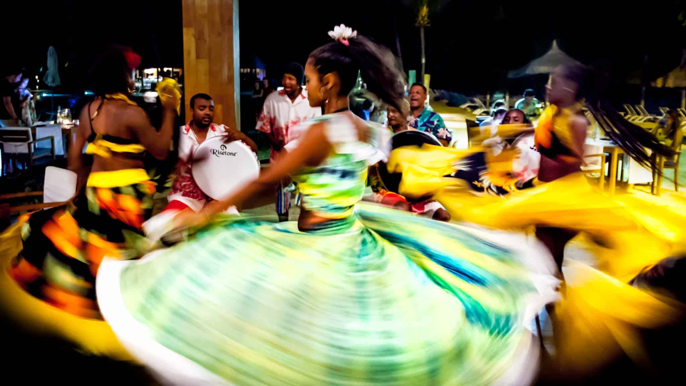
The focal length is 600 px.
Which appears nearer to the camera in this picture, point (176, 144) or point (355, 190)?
point (355, 190)

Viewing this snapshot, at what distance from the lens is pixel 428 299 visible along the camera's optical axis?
2.24 m

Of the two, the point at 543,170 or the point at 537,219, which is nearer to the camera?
the point at 537,219

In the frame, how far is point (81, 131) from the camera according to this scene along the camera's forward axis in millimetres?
3129

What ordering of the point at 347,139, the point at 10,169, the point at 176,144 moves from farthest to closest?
the point at 10,169 → the point at 176,144 → the point at 347,139

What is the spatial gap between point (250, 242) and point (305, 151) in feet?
1.41

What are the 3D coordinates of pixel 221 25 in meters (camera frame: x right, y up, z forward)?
(-1.25, 1.73, 6.18)

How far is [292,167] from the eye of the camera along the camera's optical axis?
227 centimetres

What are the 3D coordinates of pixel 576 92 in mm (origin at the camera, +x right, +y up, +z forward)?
(1325, 567, 3387)

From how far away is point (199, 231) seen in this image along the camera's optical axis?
2.45 m

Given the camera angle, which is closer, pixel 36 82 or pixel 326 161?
pixel 326 161

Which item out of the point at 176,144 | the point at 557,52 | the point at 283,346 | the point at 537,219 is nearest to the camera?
the point at 283,346

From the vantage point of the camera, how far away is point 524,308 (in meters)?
2.39

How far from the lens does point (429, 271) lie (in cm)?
248

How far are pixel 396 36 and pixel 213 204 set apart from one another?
13265mm

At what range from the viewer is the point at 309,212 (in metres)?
2.45

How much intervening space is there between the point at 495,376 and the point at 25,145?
25.8 ft

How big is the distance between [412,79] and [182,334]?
14350mm

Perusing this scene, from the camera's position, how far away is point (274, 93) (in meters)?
6.19

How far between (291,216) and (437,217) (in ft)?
8.63

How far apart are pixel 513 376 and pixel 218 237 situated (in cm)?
125

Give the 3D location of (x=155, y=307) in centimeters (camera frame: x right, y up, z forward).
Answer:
(-67, -41, 213)

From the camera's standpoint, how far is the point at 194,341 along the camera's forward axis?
2045 mm
